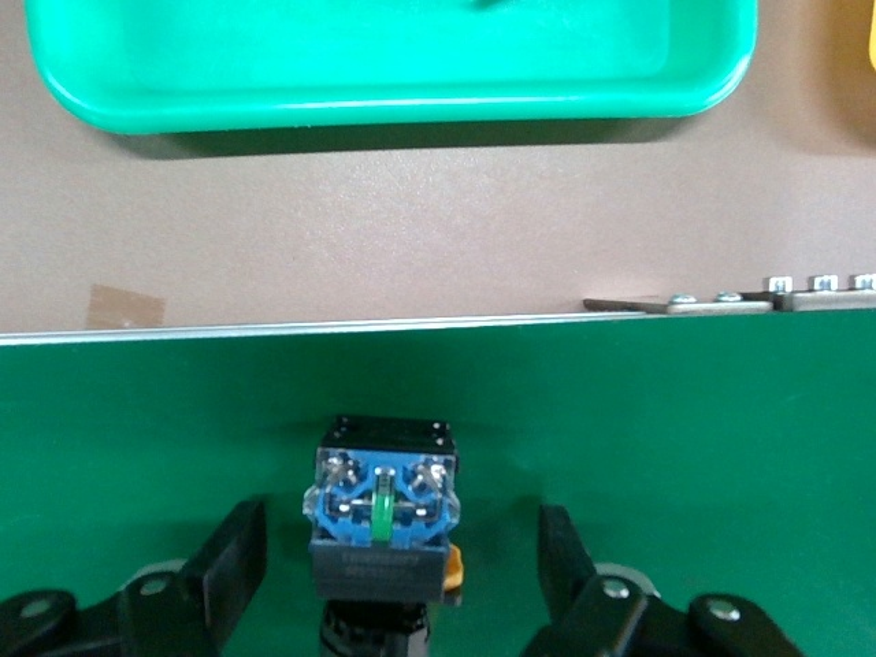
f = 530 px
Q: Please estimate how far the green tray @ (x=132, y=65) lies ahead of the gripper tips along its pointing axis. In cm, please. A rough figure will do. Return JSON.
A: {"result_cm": 5}
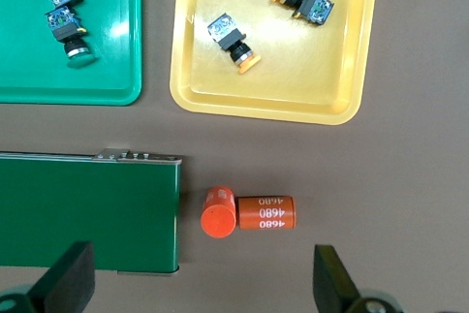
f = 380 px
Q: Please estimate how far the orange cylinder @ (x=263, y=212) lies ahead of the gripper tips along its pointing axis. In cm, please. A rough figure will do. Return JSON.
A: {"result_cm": 35}
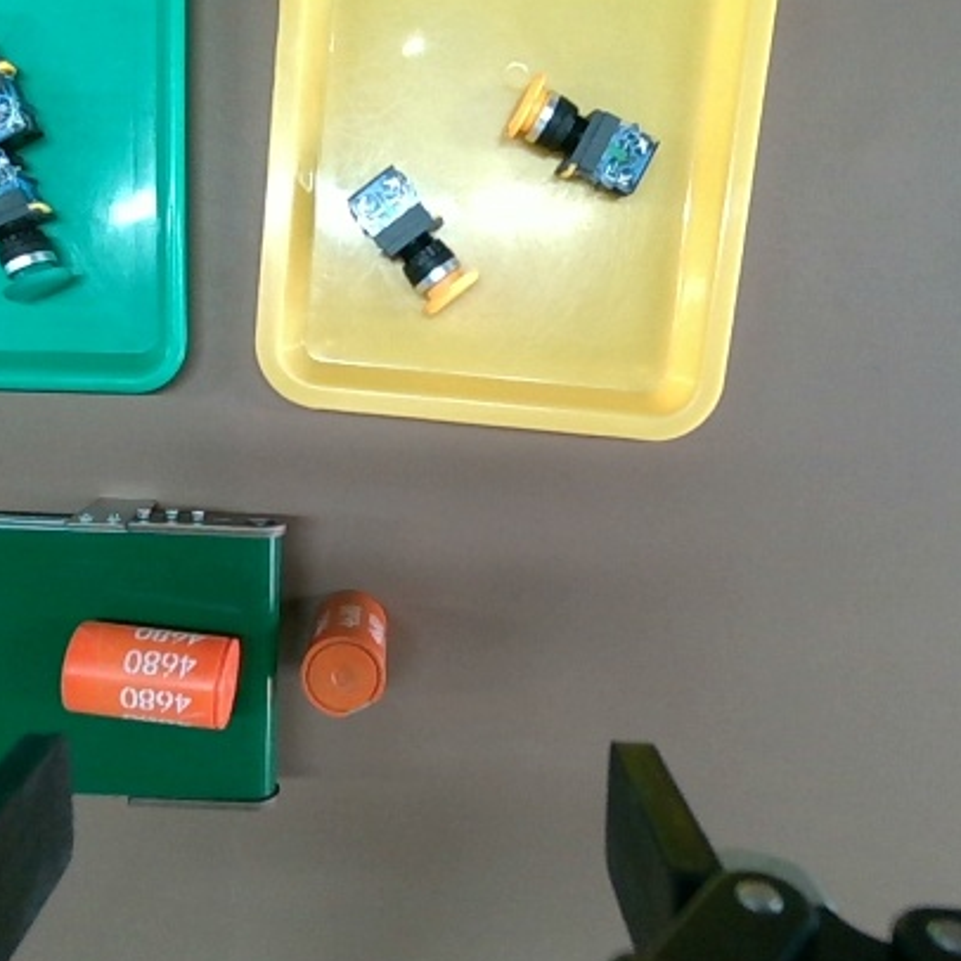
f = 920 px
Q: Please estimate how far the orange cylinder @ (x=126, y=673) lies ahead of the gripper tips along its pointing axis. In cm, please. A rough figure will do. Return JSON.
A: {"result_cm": 30}
